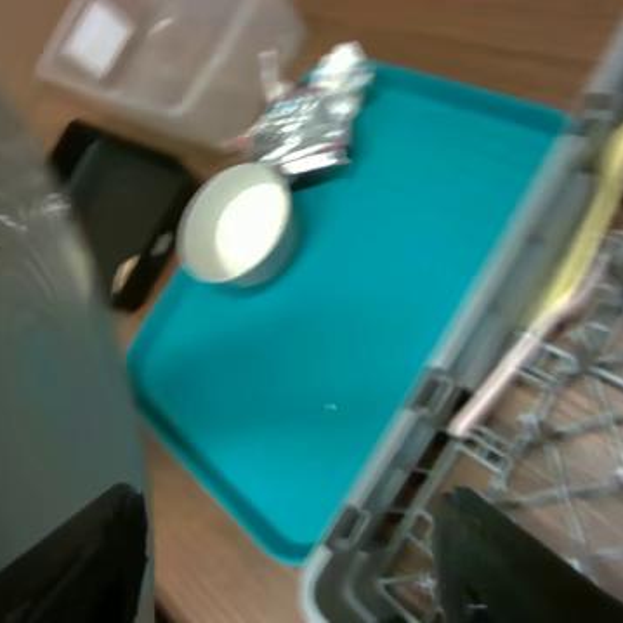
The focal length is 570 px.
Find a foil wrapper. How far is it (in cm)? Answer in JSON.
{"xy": [299, 137], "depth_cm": 52.0}
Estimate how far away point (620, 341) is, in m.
0.363
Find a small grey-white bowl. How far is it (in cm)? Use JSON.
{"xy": [236, 231], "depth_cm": 56.9}
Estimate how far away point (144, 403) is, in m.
0.573
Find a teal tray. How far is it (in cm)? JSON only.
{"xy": [276, 365], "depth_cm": 50.6}
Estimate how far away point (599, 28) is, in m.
0.452
